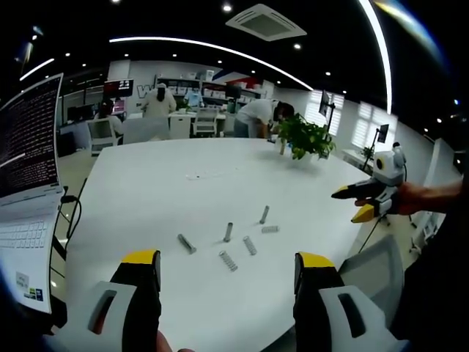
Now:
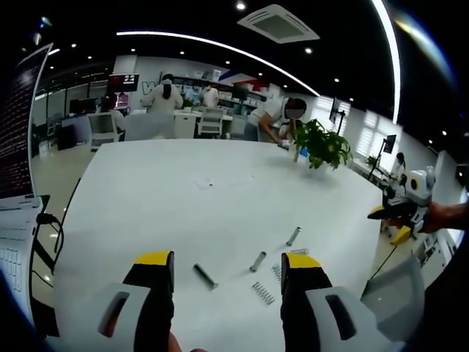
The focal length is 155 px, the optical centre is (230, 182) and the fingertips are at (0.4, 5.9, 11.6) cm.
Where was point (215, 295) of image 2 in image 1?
[194, 257]
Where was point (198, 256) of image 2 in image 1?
[183, 229]
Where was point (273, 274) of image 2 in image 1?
[244, 245]
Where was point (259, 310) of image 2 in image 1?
[228, 272]
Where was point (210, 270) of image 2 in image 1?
[191, 239]
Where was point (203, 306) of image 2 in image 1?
[183, 267]
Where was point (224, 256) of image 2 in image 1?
[204, 229]
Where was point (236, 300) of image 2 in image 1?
[209, 262]
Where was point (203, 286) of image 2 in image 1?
[184, 250]
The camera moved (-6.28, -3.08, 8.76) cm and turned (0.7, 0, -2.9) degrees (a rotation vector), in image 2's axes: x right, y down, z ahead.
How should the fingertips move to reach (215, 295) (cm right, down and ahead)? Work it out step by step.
Same point in image 1: (194, 257)
Lens distortion: too large to triangulate
Depth: about 21.8 cm
Right of the camera: about -2.6 cm
Down from the camera: about 19.5 cm
From the fingertips = (right, down, depth) - fingertips = (-2.6, 19.5, 21.8) - (0.4, 5.9, 11.6) = (-3.0, 13.6, 10.2) cm
Between the fingers? no
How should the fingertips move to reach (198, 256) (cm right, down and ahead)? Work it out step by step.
Same point in image 1: (183, 229)
Lens distortion: too large to triangulate
Depth: about 28.7 cm
Right of the camera: about -6.6 cm
Down from the camera: about 15.0 cm
From the fingertips = (right, down, depth) - fingertips = (-6.6, 15.0, 28.7) - (0.4, 5.9, 11.6) = (-7.0, 9.1, 17.1) cm
Between the fingers? no
